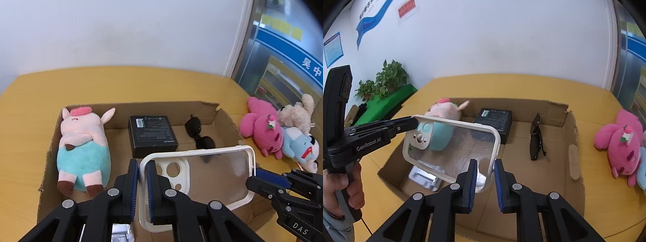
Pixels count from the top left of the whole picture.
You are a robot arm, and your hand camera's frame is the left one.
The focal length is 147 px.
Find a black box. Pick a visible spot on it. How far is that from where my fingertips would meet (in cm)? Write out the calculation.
Where the fingertips would meet: at (143, 161), depth: about 13.1 cm
Black box: at (154, 135), depth: about 32.6 cm
Ahead = object depth - fingertip depth = 32.6 - 13.1 = 19.5 cm
Right of the fingertips: about 2.4 cm
Down from the fingertips: about -0.7 cm
Distance = sqrt(ahead^2 + right^2 + down^2) = sqrt(19.5^2 + 2.4^2 + (-0.7)^2) = 19.7 cm
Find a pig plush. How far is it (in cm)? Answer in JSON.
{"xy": [82, 147], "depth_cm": 22.1}
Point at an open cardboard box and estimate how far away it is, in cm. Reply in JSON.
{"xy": [51, 150], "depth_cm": 22.1}
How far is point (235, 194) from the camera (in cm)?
13.8
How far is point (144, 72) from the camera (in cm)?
68.8
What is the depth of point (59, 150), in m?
0.216
